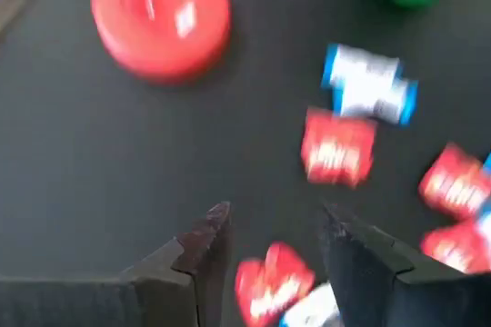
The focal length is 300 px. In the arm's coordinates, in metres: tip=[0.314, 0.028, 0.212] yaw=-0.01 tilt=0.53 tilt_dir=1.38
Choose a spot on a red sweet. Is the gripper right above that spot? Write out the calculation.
Red sweet: at (273, 283)
Going straight down, the gripper lands at: (241, 218)
Gap right in the picture ~ 0.033 m
Gap up in the picture ~ -0.068 m
Picture right, in the arm's axes = (cos(yaw), sin(yaw)) = (cos(-0.01), sin(-0.01)) = (1.000, -0.010)
Picture up, in the arm's axes = (-sin(yaw), cos(yaw)) = (0.010, 1.000)
Move = gap right * picture right + gap up * picture up = 0.033 * (1.000, -0.010) + (-0.068) * (0.010, 1.000) = (0.032, -0.068) m
New position = tip + move = (0.314, 0.028) + (0.032, -0.068) = (0.346, -0.040) m
Length of the move = sqrt(0.032**2 + (-0.068)**2) = 0.075 m
Lined up (within 0.02 m)? 0.075 >= 0.02, so no
